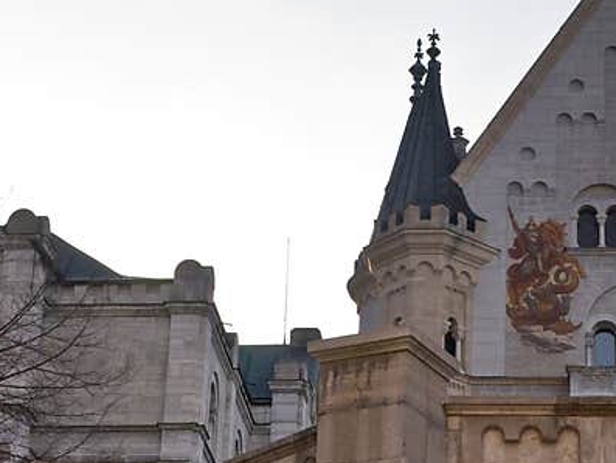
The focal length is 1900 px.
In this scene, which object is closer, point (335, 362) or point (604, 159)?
point (335, 362)

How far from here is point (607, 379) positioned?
142 feet

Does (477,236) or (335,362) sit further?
(477,236)

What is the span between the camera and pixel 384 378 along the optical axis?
14485 mm

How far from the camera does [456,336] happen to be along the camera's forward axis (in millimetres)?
44297

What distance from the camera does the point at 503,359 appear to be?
145ft

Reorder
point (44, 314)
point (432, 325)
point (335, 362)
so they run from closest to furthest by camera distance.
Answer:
point (335, 362)
point (432, 325)
point (44, 314)

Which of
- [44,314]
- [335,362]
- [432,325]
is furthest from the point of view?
[44,314]

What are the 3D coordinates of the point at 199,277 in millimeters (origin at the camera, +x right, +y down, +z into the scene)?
(-3083, 1305, 54226)

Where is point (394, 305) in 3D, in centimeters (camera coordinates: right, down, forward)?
(205, 174, 4471)

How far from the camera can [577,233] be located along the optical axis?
46172mm

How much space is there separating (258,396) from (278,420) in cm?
503

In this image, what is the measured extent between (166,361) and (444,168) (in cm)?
1128

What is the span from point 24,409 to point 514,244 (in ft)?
73.0

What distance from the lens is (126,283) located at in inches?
2154

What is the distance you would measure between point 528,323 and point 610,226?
11.8 ft

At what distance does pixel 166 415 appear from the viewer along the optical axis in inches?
2067

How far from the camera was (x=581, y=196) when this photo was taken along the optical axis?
1837 inches

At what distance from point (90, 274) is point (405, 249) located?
16.0 meters

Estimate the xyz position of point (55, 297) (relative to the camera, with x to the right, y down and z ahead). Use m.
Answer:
(-7.21, 1.89, 54.64)

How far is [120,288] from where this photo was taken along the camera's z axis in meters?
54.5

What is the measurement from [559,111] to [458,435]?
33696mm

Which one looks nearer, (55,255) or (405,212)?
(405,212)
